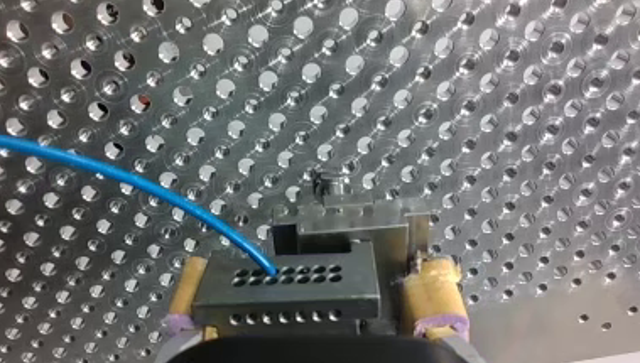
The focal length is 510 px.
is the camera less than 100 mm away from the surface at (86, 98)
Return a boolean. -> false
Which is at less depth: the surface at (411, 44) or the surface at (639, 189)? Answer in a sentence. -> For the surface at (411, 44) versus the surface at (639, 189), closer to the camera is the surface at (411, 44).
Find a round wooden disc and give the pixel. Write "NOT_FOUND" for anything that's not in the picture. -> NOT_FOUND
